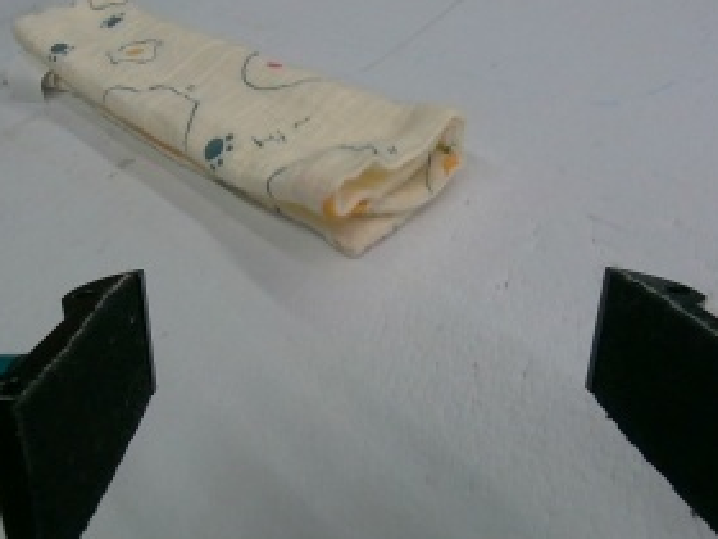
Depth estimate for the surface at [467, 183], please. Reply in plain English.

The surface at [467, 183] lies at roughly 8.8 inches from the camera.

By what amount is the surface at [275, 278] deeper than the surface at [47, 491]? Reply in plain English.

The distance from the camera to the surface at [275, 278] exceeds that to the surface at [47, 491] by 5.4 inches.

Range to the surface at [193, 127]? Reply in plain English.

Along the camera's viewing axis, the surface at [193, 127] is 9.1 inches out.

